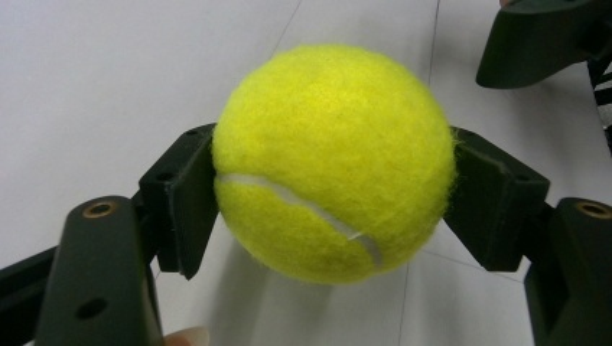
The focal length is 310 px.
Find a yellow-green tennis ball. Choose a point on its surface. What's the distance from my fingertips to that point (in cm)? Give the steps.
Where the fingertips would meet: pixel (319, 159), depth: about 10.8 cm
Yellow-green tennis ball: pixel (334, 160), depth: about 5.5 cm
Forward = object depth - fingertip depth = 5.5 - 10.8 = -5.3 cm
Right of the fingertips: about 0.0 cm
Down from the fingertips: about 0.2 cm
Distance = sqrt(forward^2 + right^2 + down^2) = sqrt((-5.3)^2 + 0.0^2 + 0.2^2) = 5.3 cm
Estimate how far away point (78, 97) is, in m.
0.15
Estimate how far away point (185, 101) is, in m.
0.16
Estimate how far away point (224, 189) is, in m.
0.07
